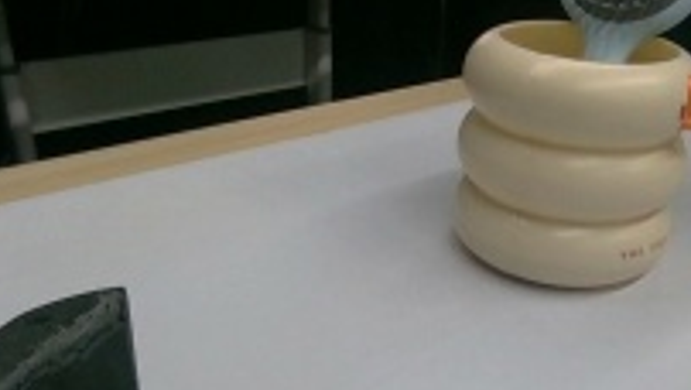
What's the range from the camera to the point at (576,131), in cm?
28.4 cm.

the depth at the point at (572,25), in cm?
35.4 cm.

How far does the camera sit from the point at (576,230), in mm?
303 mm.

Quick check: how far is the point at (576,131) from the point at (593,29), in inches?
2.4 in.

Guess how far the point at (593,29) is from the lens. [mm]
318 mm.

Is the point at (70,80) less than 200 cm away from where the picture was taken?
Yes.

